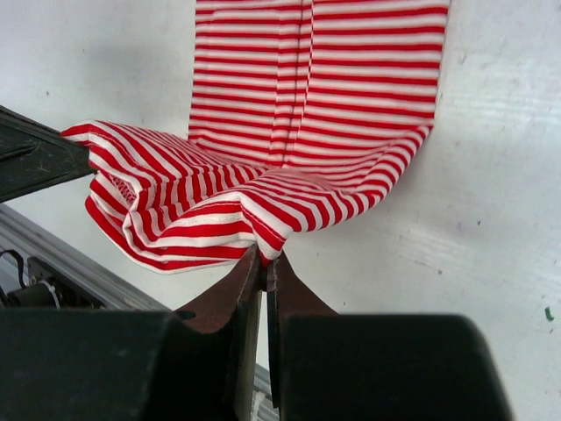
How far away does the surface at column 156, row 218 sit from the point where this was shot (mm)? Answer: 189 mm
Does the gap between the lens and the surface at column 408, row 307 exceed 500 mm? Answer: nope
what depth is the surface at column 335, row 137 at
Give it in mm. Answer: 239 mm
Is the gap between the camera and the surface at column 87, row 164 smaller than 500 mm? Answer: yep
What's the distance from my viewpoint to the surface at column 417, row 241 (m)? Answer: 0.230 m
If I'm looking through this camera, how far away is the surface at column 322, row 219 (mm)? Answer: 156 mm
